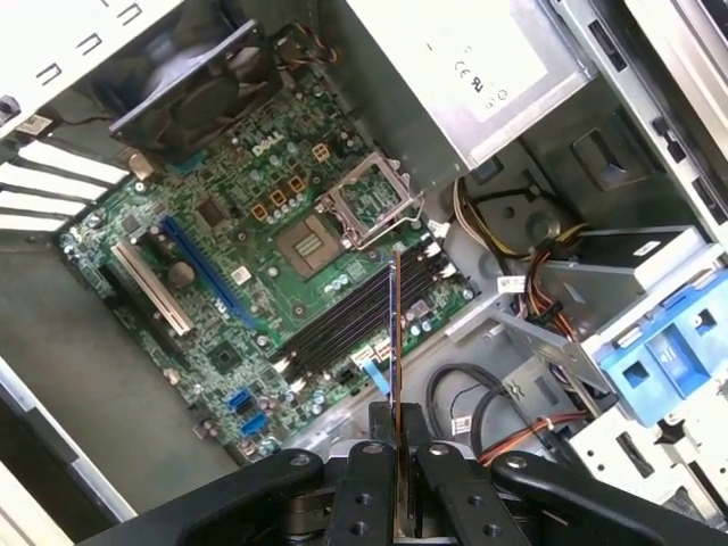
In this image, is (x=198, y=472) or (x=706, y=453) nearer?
(x=706, y=453)

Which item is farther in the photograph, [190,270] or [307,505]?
[190,270]

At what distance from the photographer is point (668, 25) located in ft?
0.681

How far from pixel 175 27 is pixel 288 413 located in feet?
0.934

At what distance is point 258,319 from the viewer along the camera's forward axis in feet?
1.204

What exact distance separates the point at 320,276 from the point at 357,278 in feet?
0.100

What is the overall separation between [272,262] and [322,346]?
7.9cm

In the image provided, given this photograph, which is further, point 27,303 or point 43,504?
point 27,303

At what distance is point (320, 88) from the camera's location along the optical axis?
14.04 inches

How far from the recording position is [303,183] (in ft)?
1.163

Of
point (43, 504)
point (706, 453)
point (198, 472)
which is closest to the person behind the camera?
point (43, 504)

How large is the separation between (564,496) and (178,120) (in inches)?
9.94

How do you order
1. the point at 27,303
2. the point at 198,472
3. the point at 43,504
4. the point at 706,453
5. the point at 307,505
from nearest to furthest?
the point at 307,505 → the point at 43,504 → the point at 706,453 → the point at 27,303 → the point at 198,472

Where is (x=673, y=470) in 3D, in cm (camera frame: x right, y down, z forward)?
(16.6, 10.3, 23.8)

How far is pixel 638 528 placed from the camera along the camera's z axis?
8.2 centimetres

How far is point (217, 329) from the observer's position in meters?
0.366

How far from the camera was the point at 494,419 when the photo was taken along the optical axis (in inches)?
15.42

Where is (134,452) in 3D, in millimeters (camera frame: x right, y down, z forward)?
(-147, 111, 285)

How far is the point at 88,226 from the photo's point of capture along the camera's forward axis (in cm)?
35.5

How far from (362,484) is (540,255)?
0.905 ft

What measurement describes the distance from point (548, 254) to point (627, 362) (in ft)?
0.399

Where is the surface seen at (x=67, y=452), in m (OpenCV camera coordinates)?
(-0.144, 0.084, 0.215)

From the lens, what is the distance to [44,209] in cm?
31.4
